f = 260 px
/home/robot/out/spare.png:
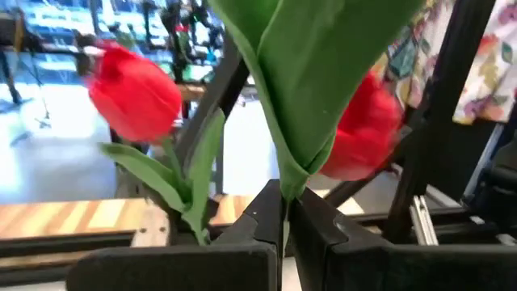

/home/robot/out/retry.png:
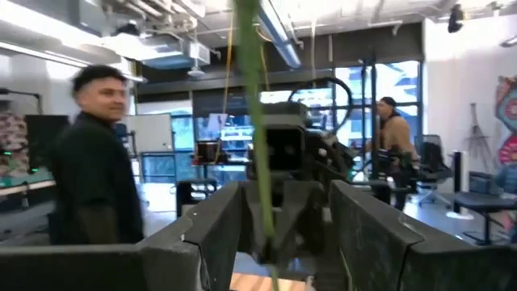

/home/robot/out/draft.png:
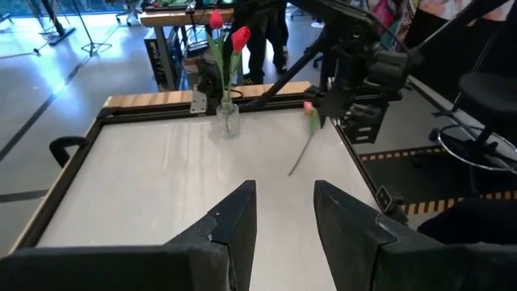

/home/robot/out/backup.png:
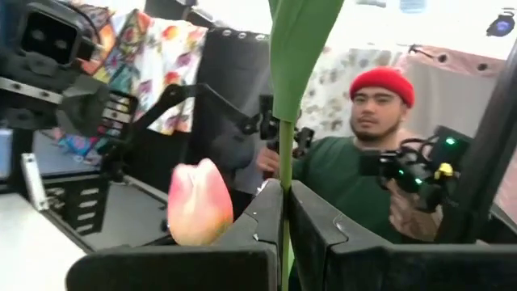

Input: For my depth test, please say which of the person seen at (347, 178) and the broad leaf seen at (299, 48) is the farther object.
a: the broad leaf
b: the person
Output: b: the person
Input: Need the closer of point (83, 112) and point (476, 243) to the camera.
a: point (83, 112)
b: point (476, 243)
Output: b: point (476, 243)
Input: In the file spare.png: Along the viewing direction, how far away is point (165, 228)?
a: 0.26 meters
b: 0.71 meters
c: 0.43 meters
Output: c: 0.43 meters
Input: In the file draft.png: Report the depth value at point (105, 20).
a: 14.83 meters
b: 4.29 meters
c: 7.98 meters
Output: b: 4.29 meters
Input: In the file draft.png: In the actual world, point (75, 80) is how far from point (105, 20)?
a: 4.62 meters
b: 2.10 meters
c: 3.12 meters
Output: b: 2.10 meters
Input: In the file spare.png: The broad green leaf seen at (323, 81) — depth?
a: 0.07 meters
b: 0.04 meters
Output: a: 0.07 meters
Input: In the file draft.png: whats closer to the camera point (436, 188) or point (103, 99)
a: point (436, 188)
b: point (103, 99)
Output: a: point (436, 188)
